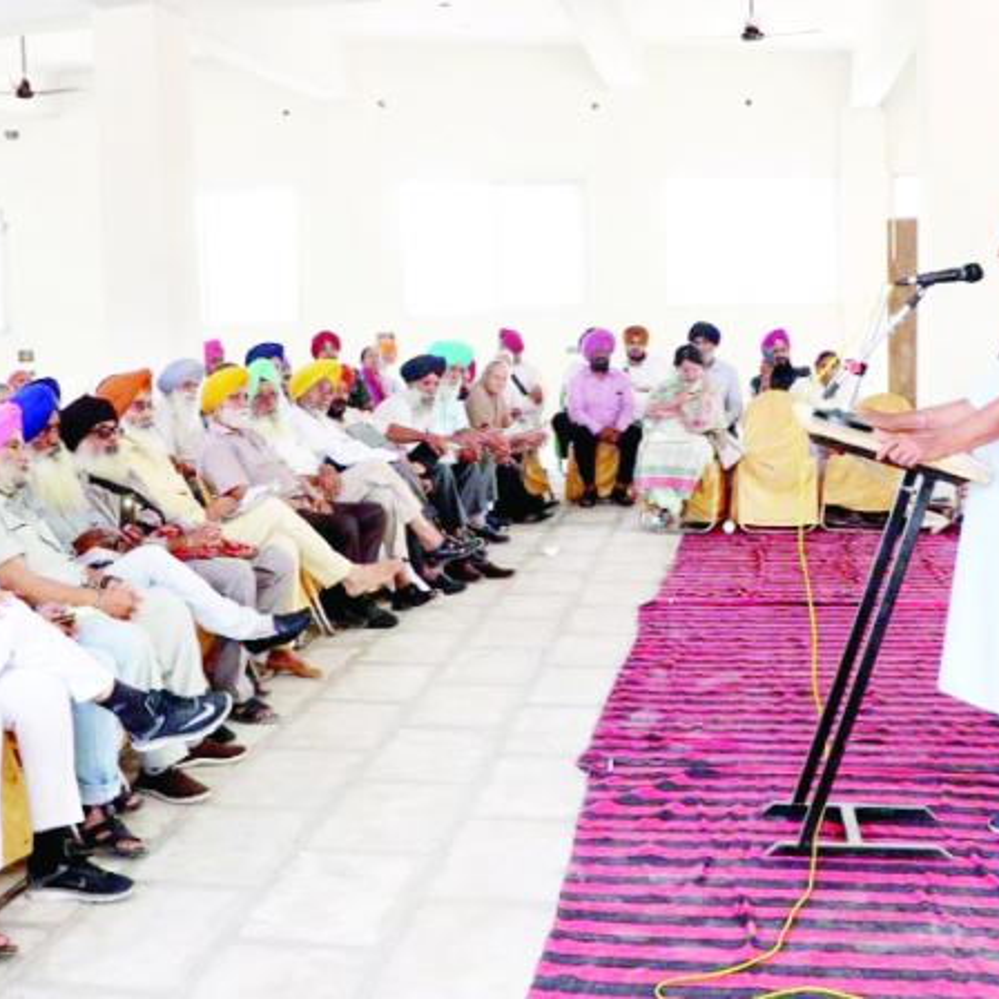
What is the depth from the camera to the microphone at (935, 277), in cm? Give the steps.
Edge pixels: (897, 281), (984, 271)
Real size across the view ≈ 16.9 cm
Apparent size = √((984 − 897)² + (281 − 271)²) = 88 px
Focal length ≈ 1570 px
Depth = focal length × real size ÷ apparent size = 1570 × 16.9 ÷ 88 = 301.5 cm
